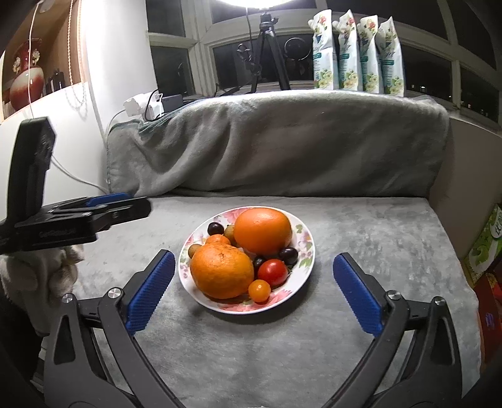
Query: Does `assert z(the blanket-covered backrest at x=290, y=143) <= z(the red tomato at x=272, y=271)` pass, with z the distance along the camera's optical axis?
Result: no
Query: If the image is read out row by row starting from the top, is the blanket-covered backrest at x=290, y=143 reached before the small orange citrus at x=262, y=231?
Result: yes
